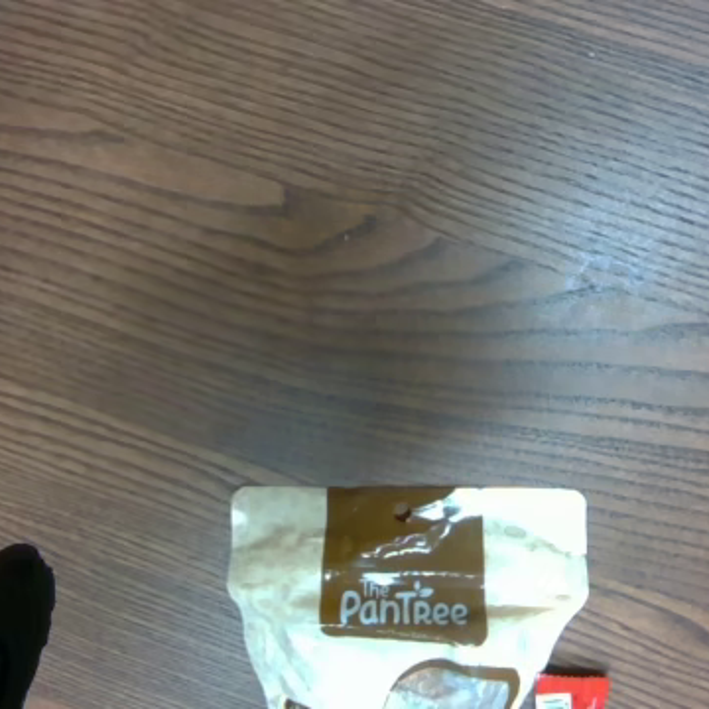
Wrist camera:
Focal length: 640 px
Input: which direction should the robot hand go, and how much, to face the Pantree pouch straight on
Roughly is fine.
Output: right 1 cm, then down 14 cm
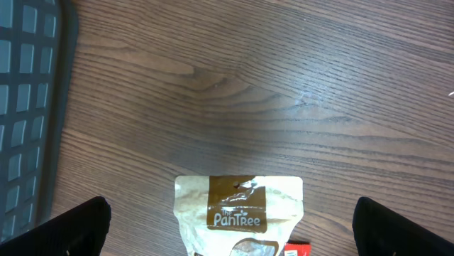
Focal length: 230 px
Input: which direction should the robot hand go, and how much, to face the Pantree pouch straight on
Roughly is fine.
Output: right 1 cm, then down 14 cm
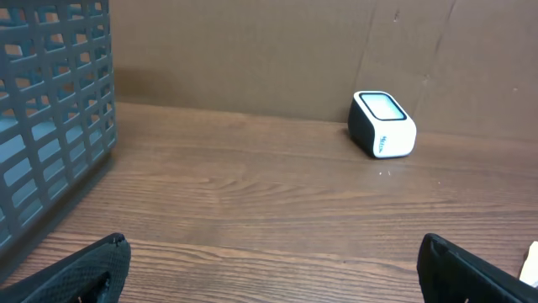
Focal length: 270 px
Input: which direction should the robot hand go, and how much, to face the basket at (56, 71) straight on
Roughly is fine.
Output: left 21 cm, then up 3 cm
